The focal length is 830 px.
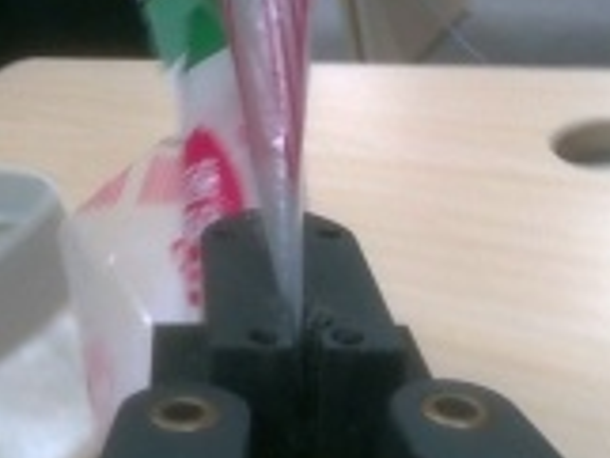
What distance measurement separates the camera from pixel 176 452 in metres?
0.064

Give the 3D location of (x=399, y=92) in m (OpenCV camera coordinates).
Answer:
(0.057, -0.085, 0.522)

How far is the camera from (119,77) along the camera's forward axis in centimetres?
64.6

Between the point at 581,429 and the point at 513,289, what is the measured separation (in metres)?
0.077

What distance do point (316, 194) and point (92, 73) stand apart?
1.004 feet

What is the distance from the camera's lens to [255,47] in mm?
102

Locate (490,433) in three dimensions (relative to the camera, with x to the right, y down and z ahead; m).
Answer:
(0.015, 0.017, 0.070)

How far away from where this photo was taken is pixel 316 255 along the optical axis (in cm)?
10.2

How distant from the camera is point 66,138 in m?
0.570

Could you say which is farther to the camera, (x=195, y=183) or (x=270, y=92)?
(x=195, y=183)

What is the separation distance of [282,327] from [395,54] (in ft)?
6.455

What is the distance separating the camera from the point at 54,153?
55.0 centimetres

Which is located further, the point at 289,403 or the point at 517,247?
the point at 517,247

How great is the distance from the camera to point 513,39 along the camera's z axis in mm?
2086

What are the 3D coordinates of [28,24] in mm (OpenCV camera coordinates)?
(-391, -290, 1121)

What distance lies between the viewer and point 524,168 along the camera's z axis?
1.401ft

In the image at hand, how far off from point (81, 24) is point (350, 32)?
31.68 inches

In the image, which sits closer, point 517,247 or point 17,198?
point 17,198

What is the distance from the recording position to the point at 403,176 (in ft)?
1.447

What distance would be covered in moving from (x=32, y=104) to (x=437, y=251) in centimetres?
38.9

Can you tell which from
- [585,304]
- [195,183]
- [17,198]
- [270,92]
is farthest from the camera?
[585,304]

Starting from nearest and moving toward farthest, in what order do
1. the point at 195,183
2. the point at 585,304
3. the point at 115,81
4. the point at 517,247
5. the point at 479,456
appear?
the point at 479,456 → the point at 195,183 → the point at 585,304 → the point at 517,247 → the point at 115,81

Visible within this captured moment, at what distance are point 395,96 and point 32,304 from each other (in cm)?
31.3
